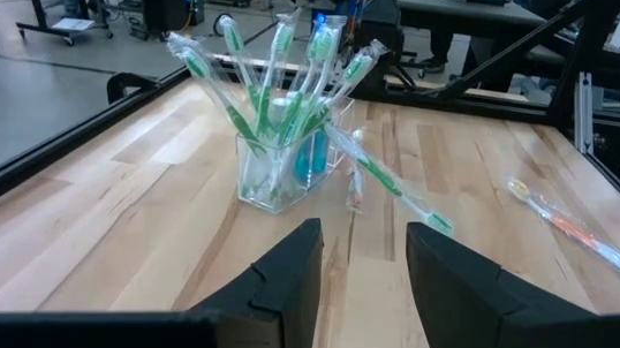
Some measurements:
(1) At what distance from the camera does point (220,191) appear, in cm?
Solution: 35.1 cm
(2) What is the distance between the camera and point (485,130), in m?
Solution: 0.538 m
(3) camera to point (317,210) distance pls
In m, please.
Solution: 0.335 m
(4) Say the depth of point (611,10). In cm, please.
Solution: 56.2 cm
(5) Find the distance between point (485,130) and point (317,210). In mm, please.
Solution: 339 mm
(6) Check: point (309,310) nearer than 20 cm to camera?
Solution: Yes
